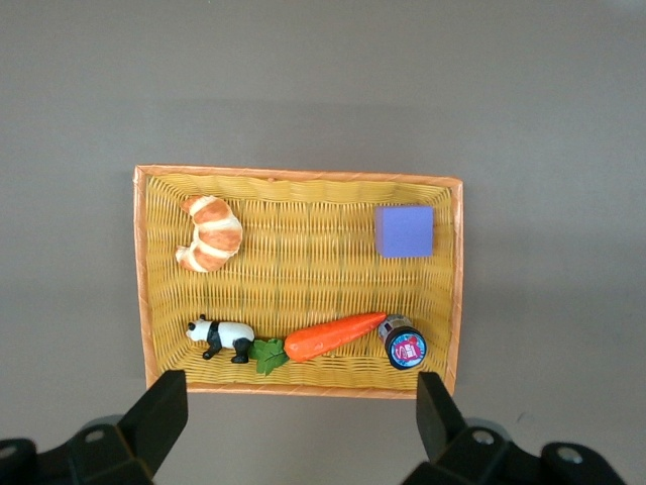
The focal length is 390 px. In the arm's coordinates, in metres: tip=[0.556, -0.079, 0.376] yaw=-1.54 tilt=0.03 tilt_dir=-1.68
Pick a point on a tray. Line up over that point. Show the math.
Tray: at (448, 293)
Going straight down, the gripper lands at: (312, 267)
Gap right in the picture ≈ 0.172 m
Gap up in the picture ≈ -0.030 m
Picture right, in the arm's axes = (cos(yaw), sin(yaw)) = (cos(-1.54), sin(-1.54)) = (0.031, -1.000)
Picture up, in the arm's axes = (-sin(yaw), cos(yaw)) = (1.000, 0.031)
Move = gap right · picture right + gap up · picture up = 0.172 · (0.031, -1.000) + (-0.030) · (1.000, 0.031) = (-0.025, -0.173) m
Target = tip + move = (0.556, -0.079) + (-0.025, -0.173) = (0.531, -0.252) m
Distance to move = √((-0.025)² + (-0.173)²) = 0.175 m
Lined up before the move (within 0.02 m)? 0.175 ≥ 0.02, so no
